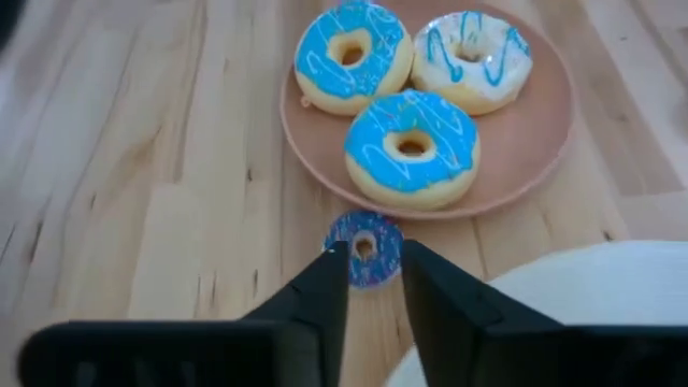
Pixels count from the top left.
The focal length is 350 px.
To center the round pink plate @ (538, 140) on the gripper's axis, what sideways and vertical motion is required? No need to be exact.

Right by 119 mm, up by 12 mm.

Straight-line distance, gripper fingertips to the tiny purple-blue donut @ (370, 242)? No need to be exact.

93 mm.

Along the gripper's pointing direction, would the round pink plate @ (538, 140) lie beyond a 200 mm advance?

No.

